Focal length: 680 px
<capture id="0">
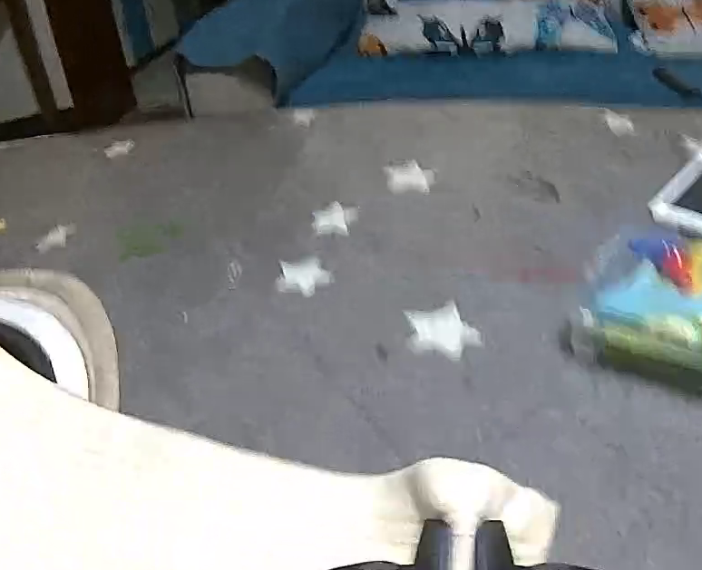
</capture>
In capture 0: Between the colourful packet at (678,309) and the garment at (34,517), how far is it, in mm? 225
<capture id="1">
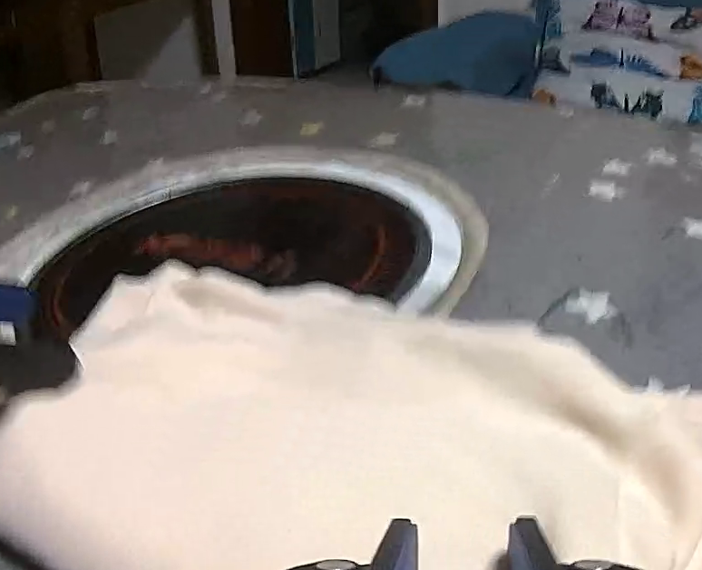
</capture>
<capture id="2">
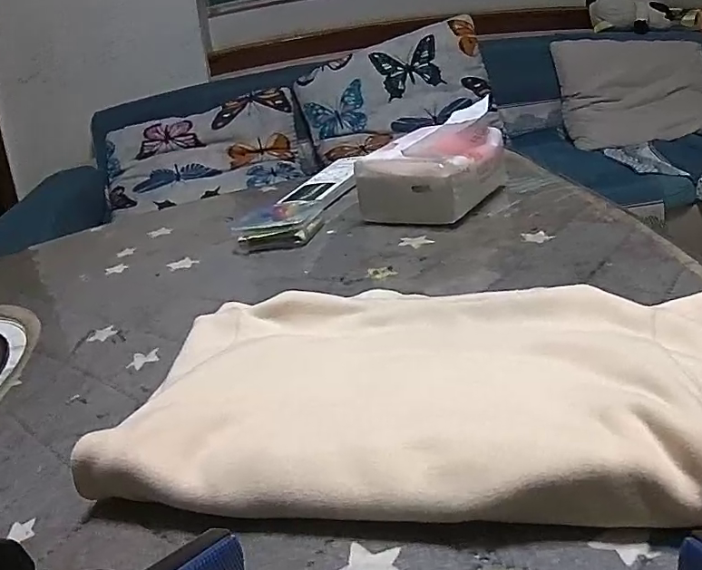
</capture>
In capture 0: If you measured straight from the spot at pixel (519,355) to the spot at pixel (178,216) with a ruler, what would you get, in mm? 207
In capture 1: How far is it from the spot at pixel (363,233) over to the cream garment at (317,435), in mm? 192
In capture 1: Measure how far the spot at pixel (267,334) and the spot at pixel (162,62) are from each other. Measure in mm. 2830
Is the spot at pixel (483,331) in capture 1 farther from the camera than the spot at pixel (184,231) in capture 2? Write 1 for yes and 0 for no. 0
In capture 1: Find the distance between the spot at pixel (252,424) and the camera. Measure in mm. 214
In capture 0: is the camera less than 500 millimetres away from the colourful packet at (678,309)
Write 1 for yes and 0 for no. 1
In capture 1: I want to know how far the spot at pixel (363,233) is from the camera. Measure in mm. 382
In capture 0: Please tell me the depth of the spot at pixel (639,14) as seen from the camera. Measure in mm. 1476
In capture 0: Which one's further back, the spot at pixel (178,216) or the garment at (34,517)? spot at pixel (178,216)
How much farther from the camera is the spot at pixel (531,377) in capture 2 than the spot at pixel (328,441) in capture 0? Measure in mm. 47
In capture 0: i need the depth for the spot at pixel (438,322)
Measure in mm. 248
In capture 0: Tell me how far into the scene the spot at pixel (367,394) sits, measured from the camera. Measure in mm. 225
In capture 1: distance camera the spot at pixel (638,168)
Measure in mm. 438
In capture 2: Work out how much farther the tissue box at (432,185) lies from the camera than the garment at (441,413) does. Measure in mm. 268
